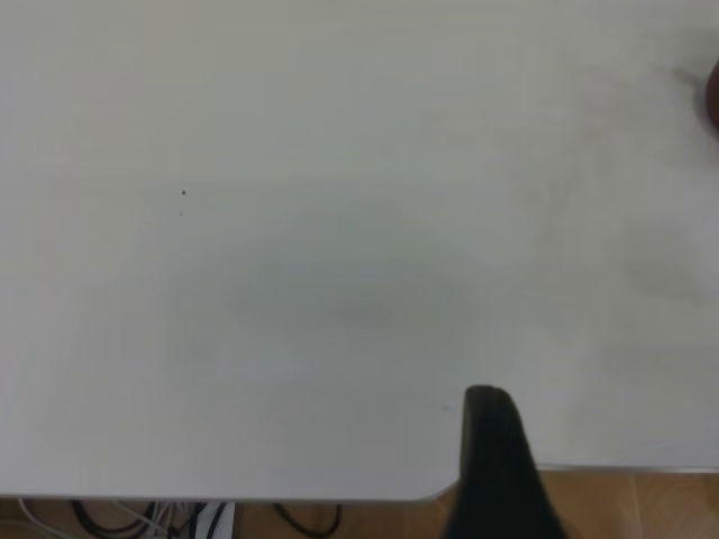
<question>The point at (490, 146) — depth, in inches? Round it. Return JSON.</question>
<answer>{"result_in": 23}</answer>
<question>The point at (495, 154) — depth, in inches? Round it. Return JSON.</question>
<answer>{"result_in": 22}</answer>
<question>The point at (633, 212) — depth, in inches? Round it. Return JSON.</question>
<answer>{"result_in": 21}</answer>
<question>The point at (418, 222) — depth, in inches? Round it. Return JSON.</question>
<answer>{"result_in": 21}</answer>
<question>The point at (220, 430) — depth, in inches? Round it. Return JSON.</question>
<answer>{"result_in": 19}</answer>
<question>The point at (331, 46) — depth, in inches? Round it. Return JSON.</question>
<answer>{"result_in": 24}</answer>
